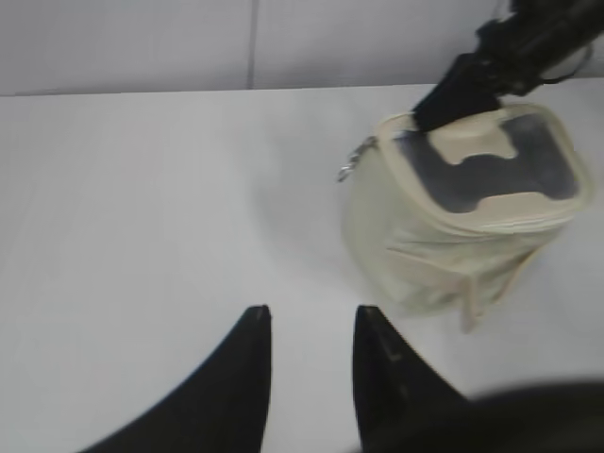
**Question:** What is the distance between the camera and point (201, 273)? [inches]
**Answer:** Approx. 17.5 in.

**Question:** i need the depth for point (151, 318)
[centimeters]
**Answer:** Approx. 40.9 cm.

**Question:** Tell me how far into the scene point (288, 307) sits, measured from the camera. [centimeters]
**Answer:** Approx. 43.1 cm.

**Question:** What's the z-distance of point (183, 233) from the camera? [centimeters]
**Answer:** Approx. 47.3 cm.

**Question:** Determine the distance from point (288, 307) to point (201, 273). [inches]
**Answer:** Approx. 3.5 in.

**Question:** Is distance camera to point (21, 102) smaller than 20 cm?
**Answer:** Nope.

